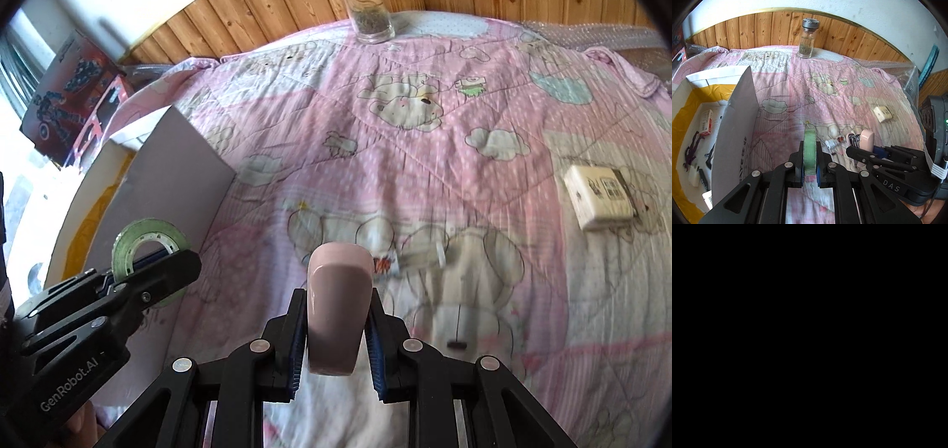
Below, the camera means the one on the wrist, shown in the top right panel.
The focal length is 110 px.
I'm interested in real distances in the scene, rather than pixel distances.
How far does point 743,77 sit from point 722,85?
96 mm

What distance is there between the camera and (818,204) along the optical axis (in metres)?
0.154

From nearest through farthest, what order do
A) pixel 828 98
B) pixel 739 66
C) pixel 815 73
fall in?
pixel 739 66, pixel 828 98, pixel 815 73

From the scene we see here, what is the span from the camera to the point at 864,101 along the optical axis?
0.341 m

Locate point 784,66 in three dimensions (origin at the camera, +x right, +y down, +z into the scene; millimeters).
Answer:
(-98, -196, 365)

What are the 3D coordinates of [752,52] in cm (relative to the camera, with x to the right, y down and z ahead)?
(-28.1, -32.0, 39.6)

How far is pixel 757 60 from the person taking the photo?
0.367 m

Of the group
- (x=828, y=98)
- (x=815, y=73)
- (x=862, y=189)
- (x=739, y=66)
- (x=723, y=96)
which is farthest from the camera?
(x=815, y=73)

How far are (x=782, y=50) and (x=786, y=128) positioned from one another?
0.410m

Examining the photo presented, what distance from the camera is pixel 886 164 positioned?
87mm

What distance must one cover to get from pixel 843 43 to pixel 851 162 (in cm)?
54.3

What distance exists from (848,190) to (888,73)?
0.774 meters

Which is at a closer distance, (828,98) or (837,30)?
(828,98)

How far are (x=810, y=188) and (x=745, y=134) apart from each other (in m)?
0.154

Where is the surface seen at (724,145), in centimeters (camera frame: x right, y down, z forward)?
(-9.6, 3.3, 8.8)

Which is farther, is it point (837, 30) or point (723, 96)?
point (837, 30)

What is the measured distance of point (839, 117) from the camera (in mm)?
276

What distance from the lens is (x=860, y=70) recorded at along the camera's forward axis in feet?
1.570

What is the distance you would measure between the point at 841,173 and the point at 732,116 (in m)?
0.136

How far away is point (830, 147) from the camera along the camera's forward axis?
22.5 centimetres

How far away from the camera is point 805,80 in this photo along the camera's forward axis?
334mm

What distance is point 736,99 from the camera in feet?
0.394

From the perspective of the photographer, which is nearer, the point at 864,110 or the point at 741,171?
the point at 741,171
